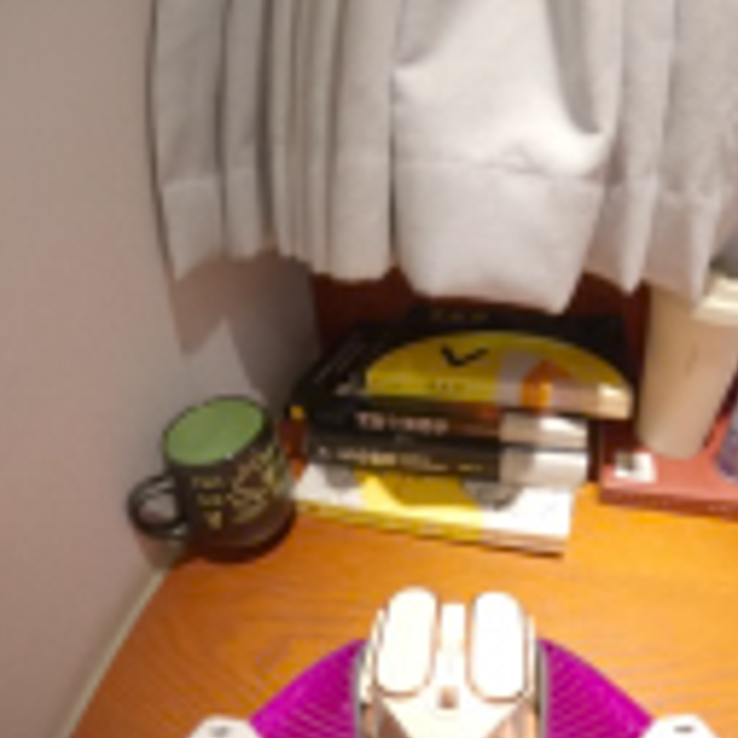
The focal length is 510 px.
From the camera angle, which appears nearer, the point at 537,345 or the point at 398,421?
the point at 398,421

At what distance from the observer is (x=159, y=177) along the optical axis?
1.017ft

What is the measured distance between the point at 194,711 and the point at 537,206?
349 millimetres

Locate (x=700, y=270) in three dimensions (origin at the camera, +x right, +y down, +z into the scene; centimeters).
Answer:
(19.2, -6.7, 25.3)

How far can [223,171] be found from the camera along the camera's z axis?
0.351 m

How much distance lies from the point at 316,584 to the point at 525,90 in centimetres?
33.6

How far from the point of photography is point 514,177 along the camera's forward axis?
22.5 cm

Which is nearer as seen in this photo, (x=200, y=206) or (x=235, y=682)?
(x=235, y=682)

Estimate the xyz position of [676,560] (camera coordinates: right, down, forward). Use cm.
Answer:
(22.5, 13.6, 30.5)

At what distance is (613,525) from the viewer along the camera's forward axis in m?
0.346

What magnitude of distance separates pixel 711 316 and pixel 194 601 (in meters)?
0.423

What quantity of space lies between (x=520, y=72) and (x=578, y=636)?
331 mm

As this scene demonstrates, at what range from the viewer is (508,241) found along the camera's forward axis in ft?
0.776

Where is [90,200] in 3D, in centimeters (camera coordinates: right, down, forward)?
(-17.7, -11.2, 27.0)

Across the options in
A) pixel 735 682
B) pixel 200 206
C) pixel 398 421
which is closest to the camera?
pixel 735 682

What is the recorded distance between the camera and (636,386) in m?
0.422

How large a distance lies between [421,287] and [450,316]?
9.06 inches

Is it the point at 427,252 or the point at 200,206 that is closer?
the point at 427,252

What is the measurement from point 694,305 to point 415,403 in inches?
8.67

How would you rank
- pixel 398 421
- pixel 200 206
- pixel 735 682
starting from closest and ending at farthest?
pixel 735 682, pixel 200 206, pixel 398 421

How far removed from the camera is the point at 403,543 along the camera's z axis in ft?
1.185

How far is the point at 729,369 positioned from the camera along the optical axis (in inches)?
12.49

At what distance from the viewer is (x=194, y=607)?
328 millimetres
